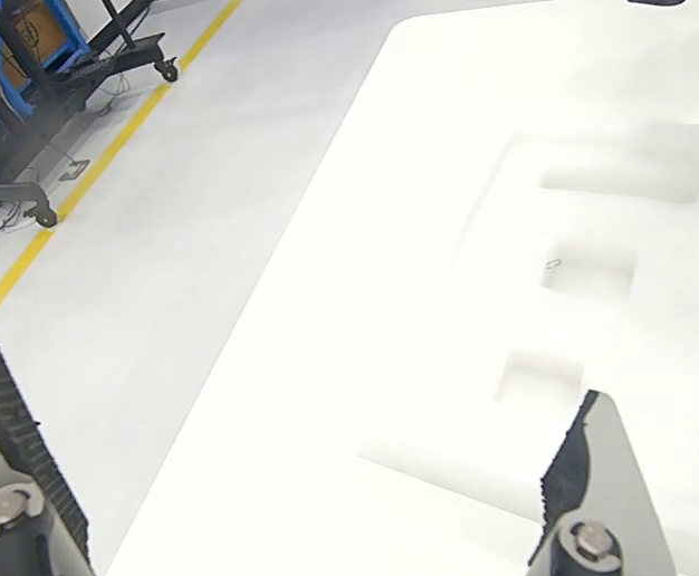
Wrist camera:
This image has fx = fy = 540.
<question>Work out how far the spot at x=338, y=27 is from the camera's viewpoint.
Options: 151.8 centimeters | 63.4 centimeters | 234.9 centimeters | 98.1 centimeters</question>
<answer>234.9 centimeters</answer>
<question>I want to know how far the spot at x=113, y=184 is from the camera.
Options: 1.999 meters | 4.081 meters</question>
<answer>1.999 meters</answer>
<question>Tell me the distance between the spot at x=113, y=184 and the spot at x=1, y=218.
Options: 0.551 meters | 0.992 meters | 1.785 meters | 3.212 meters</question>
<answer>0.551 meters</answer>
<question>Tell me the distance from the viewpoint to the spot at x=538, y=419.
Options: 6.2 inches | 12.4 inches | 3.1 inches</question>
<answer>12.4 inches</answer>
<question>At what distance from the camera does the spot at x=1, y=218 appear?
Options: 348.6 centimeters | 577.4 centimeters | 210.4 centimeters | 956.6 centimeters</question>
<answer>210.4 centimeters</answer>
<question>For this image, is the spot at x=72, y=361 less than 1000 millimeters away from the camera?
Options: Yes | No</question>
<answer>No</answer>
